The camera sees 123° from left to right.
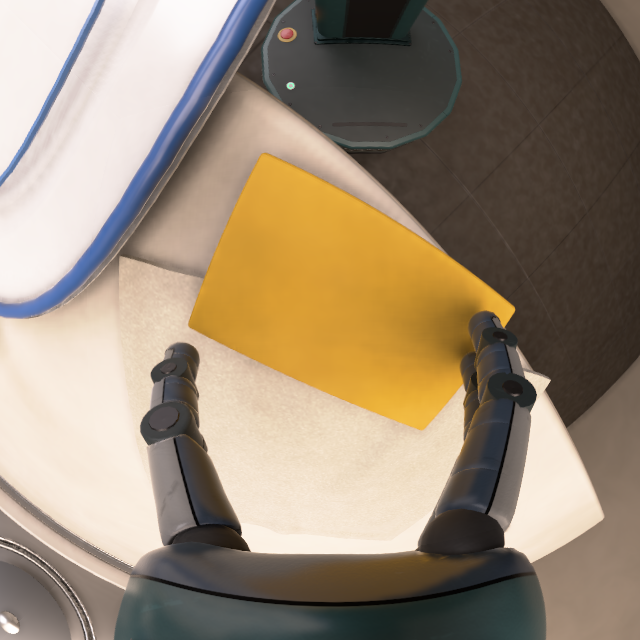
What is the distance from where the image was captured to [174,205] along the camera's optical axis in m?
0.13

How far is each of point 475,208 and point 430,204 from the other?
17.9 centimetres

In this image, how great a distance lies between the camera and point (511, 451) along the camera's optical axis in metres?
0.05

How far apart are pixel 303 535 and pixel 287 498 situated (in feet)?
0.37

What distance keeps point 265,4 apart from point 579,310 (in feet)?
5.45

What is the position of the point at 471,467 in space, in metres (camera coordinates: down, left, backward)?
(0.029, -0.030, -0.049)

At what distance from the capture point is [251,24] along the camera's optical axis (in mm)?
73

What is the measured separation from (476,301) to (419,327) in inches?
1.13

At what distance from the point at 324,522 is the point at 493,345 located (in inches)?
11.13

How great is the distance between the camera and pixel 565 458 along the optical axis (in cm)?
23.4

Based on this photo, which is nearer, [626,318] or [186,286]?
[186,286]

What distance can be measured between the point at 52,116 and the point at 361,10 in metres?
0.62

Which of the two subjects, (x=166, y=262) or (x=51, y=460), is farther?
(x=51, y=460)

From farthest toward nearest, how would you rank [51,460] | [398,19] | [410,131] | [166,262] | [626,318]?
[626,318] → [410,131] → [398,19] → [51,460] → [166,262]

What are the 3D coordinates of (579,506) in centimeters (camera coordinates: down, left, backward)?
(35.6, -49.5, -33.0)

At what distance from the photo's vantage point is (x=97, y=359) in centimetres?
17.9

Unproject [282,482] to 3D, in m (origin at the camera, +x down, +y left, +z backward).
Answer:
(0.139, 0.032, -0.228)

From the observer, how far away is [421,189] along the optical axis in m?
0.90

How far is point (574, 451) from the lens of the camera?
0.773 feet

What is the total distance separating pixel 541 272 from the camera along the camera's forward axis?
101.2 cm

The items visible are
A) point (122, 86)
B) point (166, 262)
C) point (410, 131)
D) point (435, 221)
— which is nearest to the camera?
point (122, 86)

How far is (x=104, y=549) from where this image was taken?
0.56 m

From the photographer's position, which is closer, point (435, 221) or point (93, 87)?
point (93, 87)
